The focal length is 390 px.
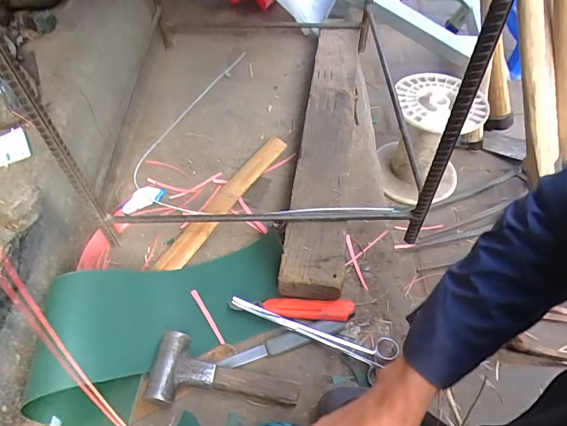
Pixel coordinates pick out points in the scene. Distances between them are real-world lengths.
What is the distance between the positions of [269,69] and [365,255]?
58.5 cm

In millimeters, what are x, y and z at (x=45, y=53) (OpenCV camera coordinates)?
(-451, -302, 746)

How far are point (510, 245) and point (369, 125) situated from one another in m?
0.558

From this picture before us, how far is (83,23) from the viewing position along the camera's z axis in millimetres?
810

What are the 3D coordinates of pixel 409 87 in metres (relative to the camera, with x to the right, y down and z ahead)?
(0.276, -0.275, 0.864)

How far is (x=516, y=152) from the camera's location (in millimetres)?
1057

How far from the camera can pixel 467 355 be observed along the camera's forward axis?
0.344 meters

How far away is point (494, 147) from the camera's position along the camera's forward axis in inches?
42.50

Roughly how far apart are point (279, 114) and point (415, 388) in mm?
678

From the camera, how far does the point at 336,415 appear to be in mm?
372

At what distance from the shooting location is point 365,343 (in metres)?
0.582

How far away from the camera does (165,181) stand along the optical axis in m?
0.781

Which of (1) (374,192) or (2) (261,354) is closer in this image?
(2) (261,354)

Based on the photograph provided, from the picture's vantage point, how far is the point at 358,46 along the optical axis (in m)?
1.003

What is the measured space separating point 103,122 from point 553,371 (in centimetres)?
95.9

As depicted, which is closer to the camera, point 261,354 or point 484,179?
point 261,354

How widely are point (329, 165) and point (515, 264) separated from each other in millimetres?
416

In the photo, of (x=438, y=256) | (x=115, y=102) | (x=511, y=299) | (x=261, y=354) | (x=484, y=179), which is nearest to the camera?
(x=511, y=299)

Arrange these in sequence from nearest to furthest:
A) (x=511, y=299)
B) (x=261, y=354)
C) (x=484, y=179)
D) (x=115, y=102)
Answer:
(x=511, y=299)
(x=261, y=354)
(x=115, y=102)
(x=484, y=179)

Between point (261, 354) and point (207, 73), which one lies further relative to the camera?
point (207, 73)

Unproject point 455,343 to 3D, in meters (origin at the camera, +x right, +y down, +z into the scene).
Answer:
(0.148, 0.112, 0.338)

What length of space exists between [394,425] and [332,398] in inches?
7.24

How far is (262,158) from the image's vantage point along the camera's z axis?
0.778 metres
